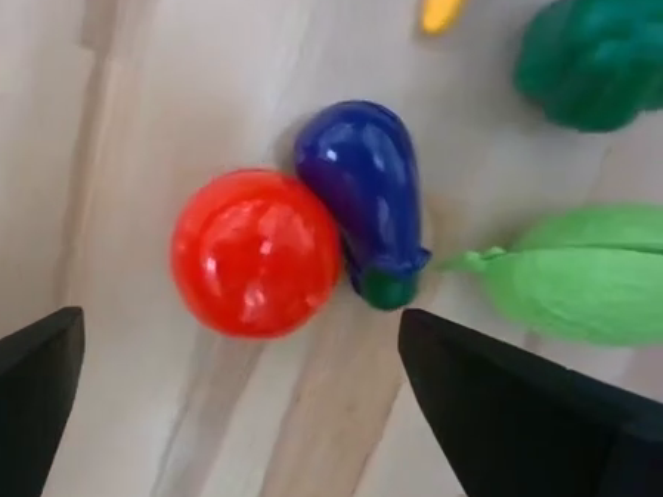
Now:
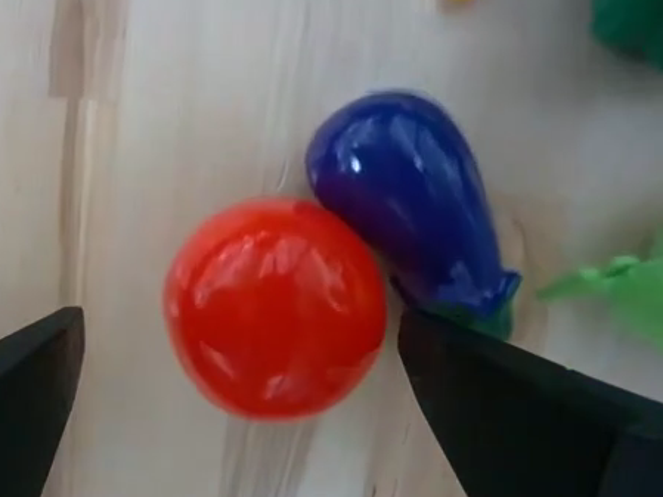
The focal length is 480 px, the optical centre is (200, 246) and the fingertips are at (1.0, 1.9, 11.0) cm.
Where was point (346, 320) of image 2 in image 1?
[313, 272]
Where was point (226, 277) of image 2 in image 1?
[228, 231]
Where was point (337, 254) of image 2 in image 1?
[311, 222]
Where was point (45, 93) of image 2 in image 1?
[74, 39]
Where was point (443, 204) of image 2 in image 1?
[390, 196]
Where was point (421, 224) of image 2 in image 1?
[373, 209]
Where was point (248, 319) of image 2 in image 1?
[241, 264]
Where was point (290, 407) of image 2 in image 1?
[258, 331]
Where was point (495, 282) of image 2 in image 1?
[414, 256]
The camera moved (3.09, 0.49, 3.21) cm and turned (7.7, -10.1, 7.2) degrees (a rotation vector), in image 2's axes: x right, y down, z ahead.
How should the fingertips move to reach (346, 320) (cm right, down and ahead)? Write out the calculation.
Same point in image 1: (313, 272)
Lens distortion: small
With the camera's turn undone = (313, 272) rotated by (-7.7, 10.1, -7.2) degrees = (416, 320)
Shift in x = 416 - 346 = 70 px
Pixels from centre = 416 - 200 = 216 px
Depth = (focal length * move right - pixels from centre * move ahead) / shift = (480 * 3.09 - 216 * 3.21) / 70 = (1483.2 - 693.36) / 70 = 789.84 / 70 = 11.3 cm
Right of the camera = (x - centre x) * depth / focal length = (346 - 200) * 11.3 / 480 = 3.4 cm
Down from the camera = (y - centre y) * depth / focal length = (320 - 246) * 11.3 / 480 = 1.7 cm
From the fingertips = (right, down, depth) - fingertips = (3.4, 1.7, 11.3) - (1.0, 1.9, 11.0) = (2.4, -0.2, 0.3) cm
Would the fingertips close on that exact spot? maybe
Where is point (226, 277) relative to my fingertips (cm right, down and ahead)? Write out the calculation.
Same point in image 1: (228, 231)
Lens distortion: small
With the camera's turn undone = (228, 231) rotated by (-7.7, 10.1, -7.2) degrees = (317, 287)
Shift in x = 317 - 226 = 91 px
Pixels from centre = 317 - 200 = 117 px
Depth = (focal length * move right - pixels from centre * move ahead) / shift = (480 * 3.09 - 117 * 3.21) / 91 = (1483.2 - 375.57) / 91 = 1107.63 / 91 = 12.2 cm
Right of the camera = (x - centre x) * depth / focal length = (226 - 200) * 12.2 / 480 = 0.7 cm
Down from the camera = (y - centre y) * depth / focal length = (277 - 246) * 12.2 / 480 = 0.8 cm
From the fingertips = (right, down, depth) - fingertips = (0.7, 0.8, 12.2) - (1.0, 1.9, 11.0) = (-0.3, -1.1, 1.2) cm
Would the fingertips close on that exact spot? maybe
